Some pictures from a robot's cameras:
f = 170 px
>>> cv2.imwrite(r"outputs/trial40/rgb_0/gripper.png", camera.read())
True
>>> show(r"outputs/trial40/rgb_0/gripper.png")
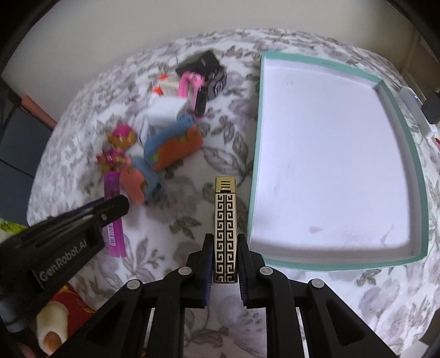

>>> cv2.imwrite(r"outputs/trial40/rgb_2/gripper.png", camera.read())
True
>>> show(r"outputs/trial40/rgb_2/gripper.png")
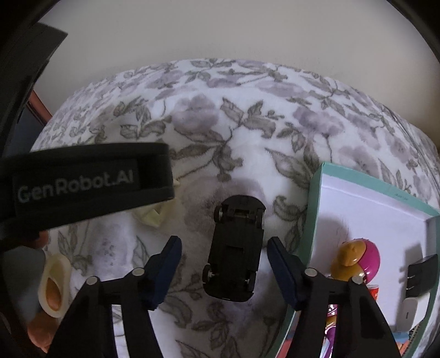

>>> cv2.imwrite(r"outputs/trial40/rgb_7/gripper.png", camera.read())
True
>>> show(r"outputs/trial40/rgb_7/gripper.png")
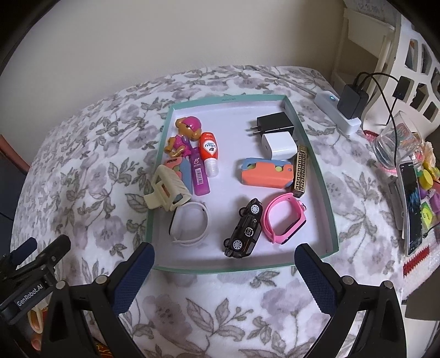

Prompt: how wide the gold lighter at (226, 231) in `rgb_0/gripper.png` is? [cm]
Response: 1.4 centimetres

